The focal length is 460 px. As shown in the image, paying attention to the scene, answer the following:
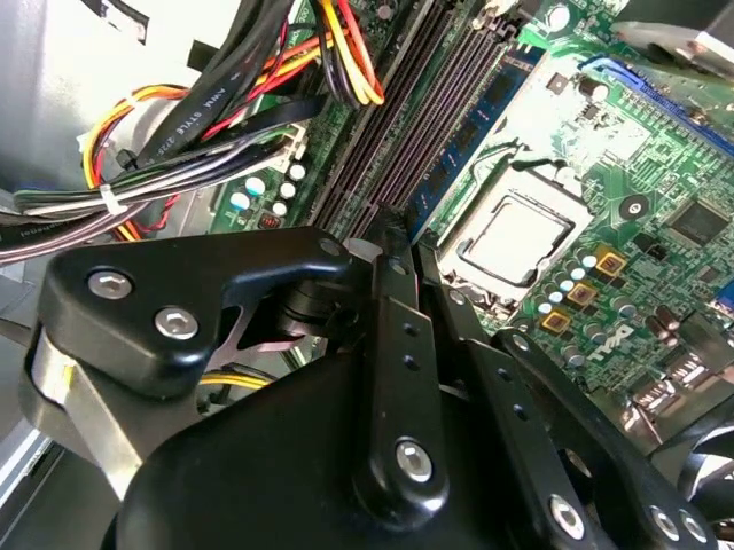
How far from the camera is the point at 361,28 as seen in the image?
15.1 cm

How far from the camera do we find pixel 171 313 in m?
0.072

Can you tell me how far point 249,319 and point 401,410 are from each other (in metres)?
0.042

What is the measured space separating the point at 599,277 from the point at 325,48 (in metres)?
0.165

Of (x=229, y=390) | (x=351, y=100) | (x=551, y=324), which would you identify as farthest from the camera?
(x=229, y=390)

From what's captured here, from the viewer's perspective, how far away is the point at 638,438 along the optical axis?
0.243m

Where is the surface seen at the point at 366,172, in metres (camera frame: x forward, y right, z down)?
(0.179, 0.001, -0.040)

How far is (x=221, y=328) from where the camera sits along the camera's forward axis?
93 mm

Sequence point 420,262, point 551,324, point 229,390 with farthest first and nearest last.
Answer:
point 229,390 > point 551,324 > point 420,262

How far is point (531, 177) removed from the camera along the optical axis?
0.179 m

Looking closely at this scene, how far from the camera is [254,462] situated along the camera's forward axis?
0.060m

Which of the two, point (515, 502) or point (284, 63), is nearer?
point (515, 502)

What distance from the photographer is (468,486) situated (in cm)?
7.2

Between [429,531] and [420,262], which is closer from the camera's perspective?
[429,531]

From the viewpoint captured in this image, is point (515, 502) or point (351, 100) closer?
point (515, 502)

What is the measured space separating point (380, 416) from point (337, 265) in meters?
0.049

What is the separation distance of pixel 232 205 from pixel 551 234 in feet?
0.445

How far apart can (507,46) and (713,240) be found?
0.130 meters

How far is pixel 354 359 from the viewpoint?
0.088 meters

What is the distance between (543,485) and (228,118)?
0.110 metres

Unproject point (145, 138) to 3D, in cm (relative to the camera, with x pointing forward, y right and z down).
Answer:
(19.5, -9.5, -5.8)

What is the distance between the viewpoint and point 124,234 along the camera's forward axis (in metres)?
0.179

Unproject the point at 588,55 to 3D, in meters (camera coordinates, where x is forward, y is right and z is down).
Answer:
(0.159, 0.079, -0.077)
